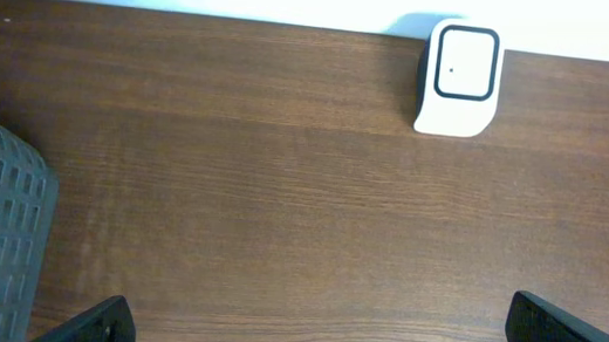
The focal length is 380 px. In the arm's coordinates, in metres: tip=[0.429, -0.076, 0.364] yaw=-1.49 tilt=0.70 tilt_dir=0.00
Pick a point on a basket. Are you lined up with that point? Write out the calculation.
Basket: pixel (2, 184)
Where the gripper would land if it went straight down: (300, 284)
Gap right in the picture ≈ -0.280 m
Gap up in the picture ≈ 0.090 m
Picture right, in the arm's axes = (cos(yaw), sin(yaw)) = (cos(-1.49), sin(-1.49)) = (0.081, -0.997)
Picture up, in the arm's axes = (-sin(yaw), cos(yaw)) = (0.997, 0.081)
Move = gap right * picture right + gap up * picture up = -0.280 * (0.081, -0.997) + 0.090 * (0.997, 0.081) = (0.067, 0.286) m
New position = tip + move = (0.429, -0.076) + (0.067, 0.286) = (0.496, 0.210) m
Distance to move = sqrt(0.067^2 + 0.286^2) = 0.294 m
Lined up (within 0.02 m)? 0.294 >= 0.02, so no
